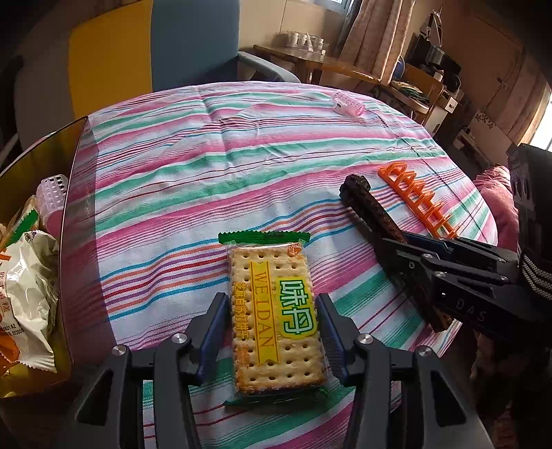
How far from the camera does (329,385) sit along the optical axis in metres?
0.102

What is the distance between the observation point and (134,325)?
10.4 cm

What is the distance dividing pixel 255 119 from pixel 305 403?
31.4 centimetres

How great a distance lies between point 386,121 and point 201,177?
1.428 feet

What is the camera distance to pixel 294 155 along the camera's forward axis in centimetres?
22.3

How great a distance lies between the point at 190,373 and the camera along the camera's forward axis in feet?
0.203

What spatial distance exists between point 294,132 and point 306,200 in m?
0.132

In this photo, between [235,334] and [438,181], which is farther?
[438,181]

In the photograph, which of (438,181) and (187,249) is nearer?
(187,249)

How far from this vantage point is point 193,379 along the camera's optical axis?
6.2cm

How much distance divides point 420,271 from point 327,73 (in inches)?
61.99

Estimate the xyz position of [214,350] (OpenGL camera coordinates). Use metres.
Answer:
(-0.025, -0.049, -0.084)

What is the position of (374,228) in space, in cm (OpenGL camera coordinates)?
(8.5, 1.1, -16.2)

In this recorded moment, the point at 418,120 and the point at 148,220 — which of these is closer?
the point at 148,220

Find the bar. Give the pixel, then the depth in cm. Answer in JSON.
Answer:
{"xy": [366, 207], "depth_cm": 16.5}

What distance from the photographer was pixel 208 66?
24.63 inches

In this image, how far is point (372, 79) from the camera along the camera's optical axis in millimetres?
737

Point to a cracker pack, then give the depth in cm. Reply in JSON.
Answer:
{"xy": [276, 311], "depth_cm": 11.0}

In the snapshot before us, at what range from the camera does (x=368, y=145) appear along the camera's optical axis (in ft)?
0.914

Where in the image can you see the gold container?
(69, 145)
